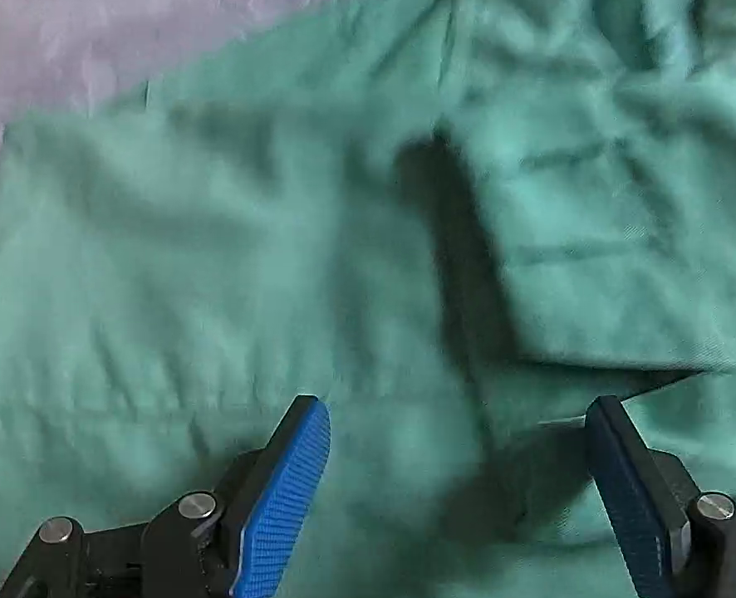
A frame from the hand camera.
The distance of the surface at (370,182) from the surface at (582,105) is about 7.8 cm.
The surface at (213,339) appears at a camera distance of 14.7 cm.
distance from the surface at (355,85) to the surface at (624,240) is roughly 10.7 cm
Of the surface at (370,182) and the surface at (522,536), the camera is farther from the surface at (370,182).
The distance from the camera to the surface at (582,105) comes out to 15.5 cm.
The z-distance from the camera to the surface at (624,240) is 13.8 cm.
